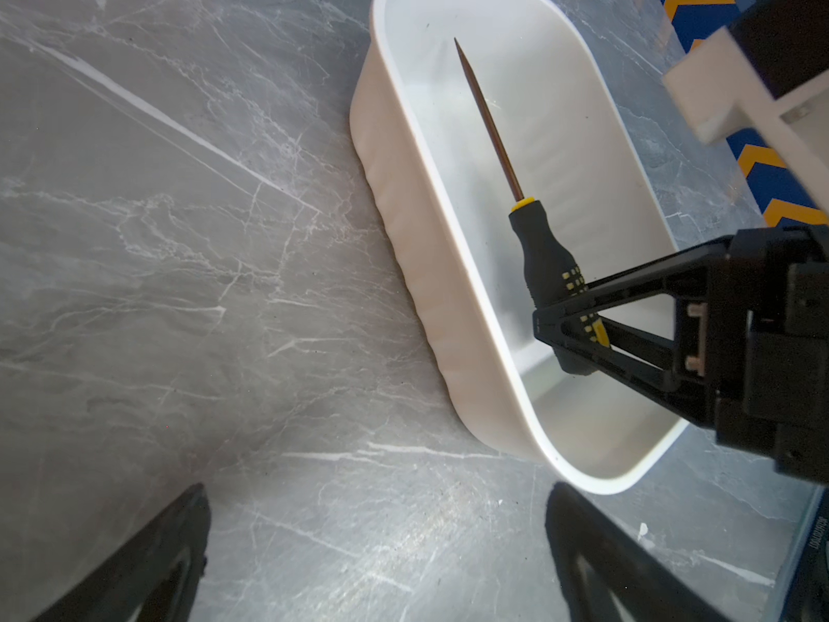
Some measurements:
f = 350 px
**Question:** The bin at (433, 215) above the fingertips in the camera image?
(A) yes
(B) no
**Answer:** (A)

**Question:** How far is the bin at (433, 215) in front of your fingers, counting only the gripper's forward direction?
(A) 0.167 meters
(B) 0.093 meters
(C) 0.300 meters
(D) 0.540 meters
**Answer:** (B)

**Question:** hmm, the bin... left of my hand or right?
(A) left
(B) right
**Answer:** (B)

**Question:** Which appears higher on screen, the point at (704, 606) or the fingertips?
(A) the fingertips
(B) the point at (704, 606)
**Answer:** (A)

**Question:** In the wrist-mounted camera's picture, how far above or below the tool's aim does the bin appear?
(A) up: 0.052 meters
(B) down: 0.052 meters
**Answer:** (A)

